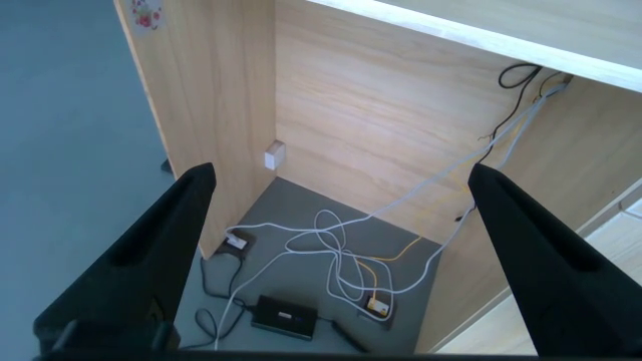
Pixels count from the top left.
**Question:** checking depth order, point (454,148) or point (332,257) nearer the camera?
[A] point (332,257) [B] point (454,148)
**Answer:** [B] point (454,148)

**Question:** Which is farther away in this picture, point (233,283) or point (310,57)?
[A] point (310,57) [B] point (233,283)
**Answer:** [B] point (233,283)

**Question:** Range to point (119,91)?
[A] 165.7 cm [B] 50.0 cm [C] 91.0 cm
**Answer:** [A] 165.7 cm

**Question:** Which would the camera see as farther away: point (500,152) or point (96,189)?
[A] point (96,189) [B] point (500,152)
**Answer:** [A] point (96,189)

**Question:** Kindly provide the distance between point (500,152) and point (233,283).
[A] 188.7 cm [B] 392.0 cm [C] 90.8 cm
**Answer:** [C] 90.8 cm

